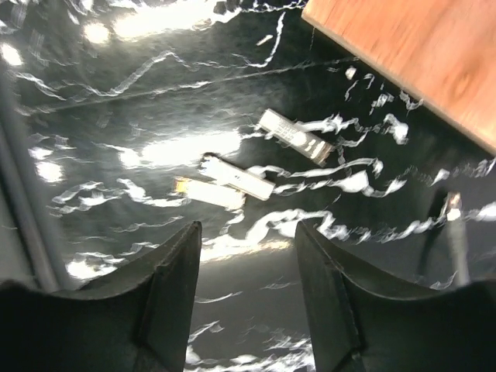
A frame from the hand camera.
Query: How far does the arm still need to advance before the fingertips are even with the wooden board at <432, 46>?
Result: ~114mm
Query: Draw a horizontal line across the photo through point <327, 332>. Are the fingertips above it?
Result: yes
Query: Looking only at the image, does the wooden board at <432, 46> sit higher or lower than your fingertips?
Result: higher
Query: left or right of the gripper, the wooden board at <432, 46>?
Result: right
